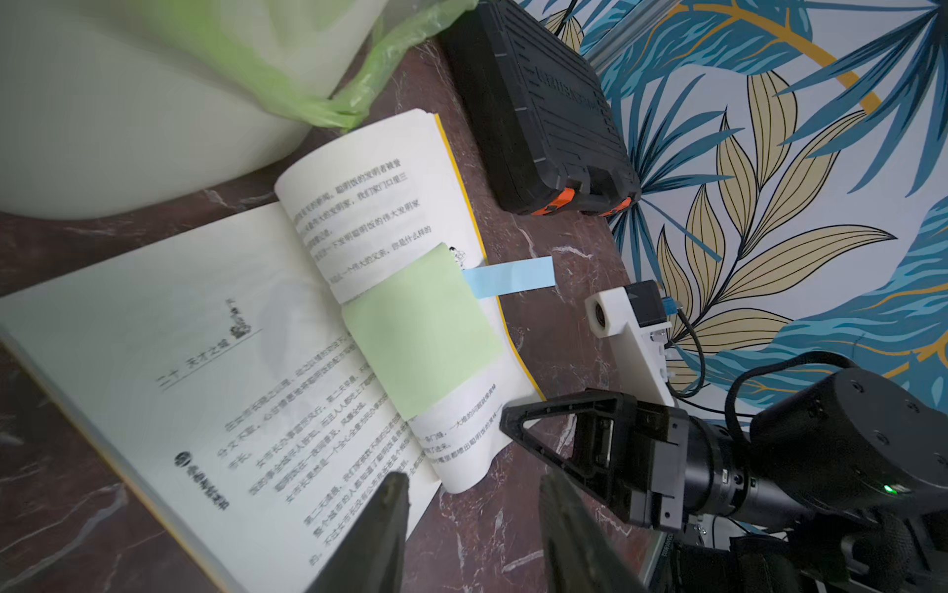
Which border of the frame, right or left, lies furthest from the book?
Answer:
Right
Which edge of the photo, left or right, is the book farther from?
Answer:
Right
